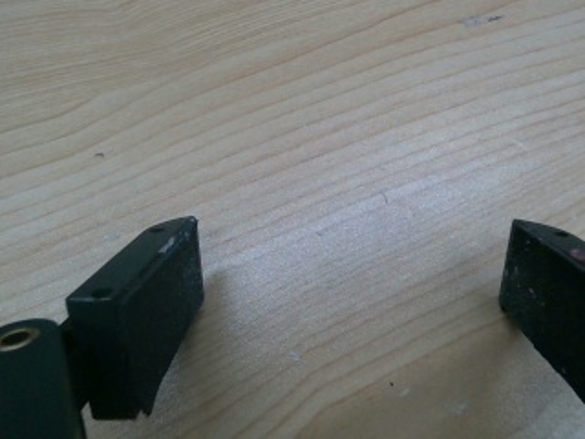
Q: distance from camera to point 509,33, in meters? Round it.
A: 0.15 m or so.
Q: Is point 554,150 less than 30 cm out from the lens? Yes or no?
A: Yes.
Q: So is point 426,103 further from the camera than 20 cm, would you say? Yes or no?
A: No.
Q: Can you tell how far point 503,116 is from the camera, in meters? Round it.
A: The depth is 0.13 m.
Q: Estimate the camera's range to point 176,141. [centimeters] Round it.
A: The depth is 13 cm.
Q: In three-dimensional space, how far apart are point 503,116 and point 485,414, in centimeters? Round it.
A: Roughly 10 cm in a straight line.
